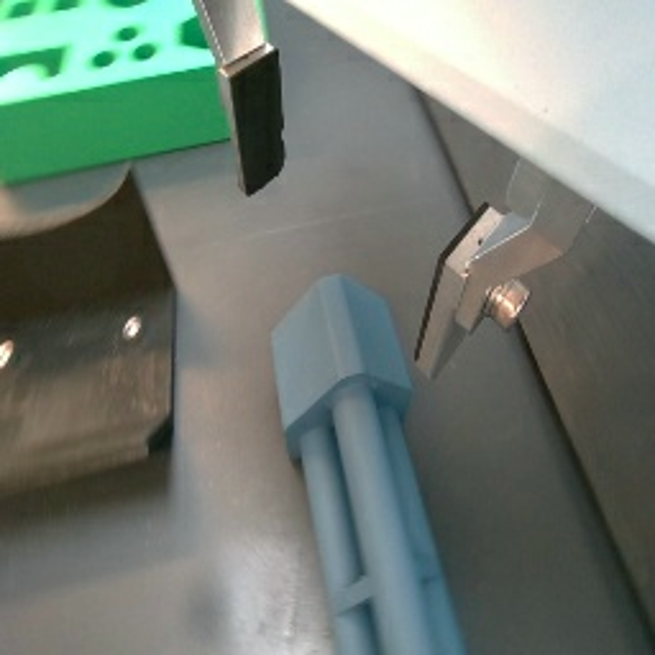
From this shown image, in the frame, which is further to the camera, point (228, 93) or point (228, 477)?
point (228, 477)

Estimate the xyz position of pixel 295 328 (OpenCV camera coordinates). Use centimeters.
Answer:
(-1.2, 0.0, 19.1)

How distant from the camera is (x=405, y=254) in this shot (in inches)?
10.69

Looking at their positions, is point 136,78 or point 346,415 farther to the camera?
point 136,78

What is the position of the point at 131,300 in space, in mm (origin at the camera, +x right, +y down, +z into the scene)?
(-120, -13, 253)

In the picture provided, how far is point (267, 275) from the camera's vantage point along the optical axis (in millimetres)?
268

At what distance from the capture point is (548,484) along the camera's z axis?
0.654 feet

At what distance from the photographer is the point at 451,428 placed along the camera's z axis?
0.705 feet

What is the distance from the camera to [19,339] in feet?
0.796

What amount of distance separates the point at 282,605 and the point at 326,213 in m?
0.194

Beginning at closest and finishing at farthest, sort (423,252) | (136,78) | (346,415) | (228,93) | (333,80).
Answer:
(228,93) → (346,415) → (423,252) → (136,78) → (333,80)

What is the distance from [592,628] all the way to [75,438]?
0.255m

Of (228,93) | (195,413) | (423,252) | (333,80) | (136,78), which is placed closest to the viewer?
(228,93)

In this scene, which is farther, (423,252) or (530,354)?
(423,252)

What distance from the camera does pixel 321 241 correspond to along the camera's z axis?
28.0 centimetres

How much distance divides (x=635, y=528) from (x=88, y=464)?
24.2 centimetres

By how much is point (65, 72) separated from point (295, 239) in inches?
7.96

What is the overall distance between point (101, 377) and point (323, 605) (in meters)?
0.155

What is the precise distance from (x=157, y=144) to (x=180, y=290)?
0.391 ft

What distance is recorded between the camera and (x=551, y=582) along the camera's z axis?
0.180m

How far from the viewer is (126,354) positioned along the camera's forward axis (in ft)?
0.773

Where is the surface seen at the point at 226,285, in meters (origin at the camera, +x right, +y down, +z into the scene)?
(-0.062, -0.021, 0.265)

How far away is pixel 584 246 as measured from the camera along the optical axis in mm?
213
